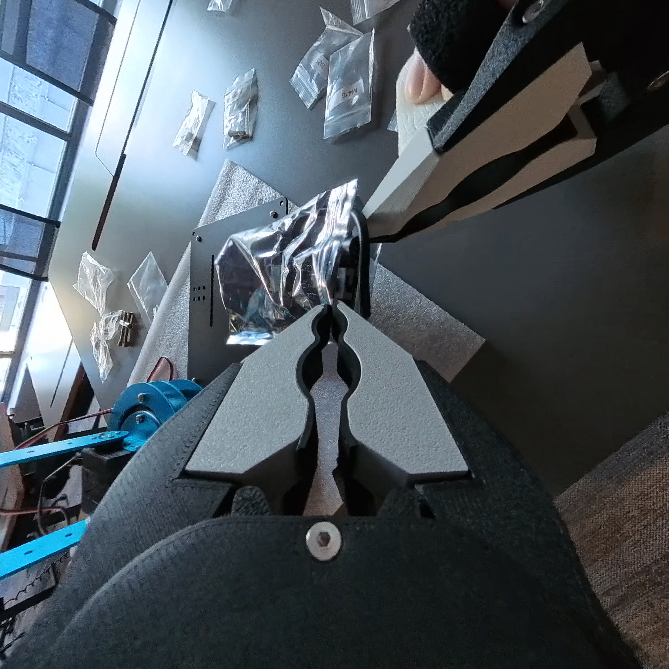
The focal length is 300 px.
the blue metal assembly at [143, 409] distance from viewpoint: 20.5 centimeters.
depth of the grey metal plate at [203, 270]: 29.0 centimeters.
depth to the black strap at [451, 28]: 8.9 centimeters.
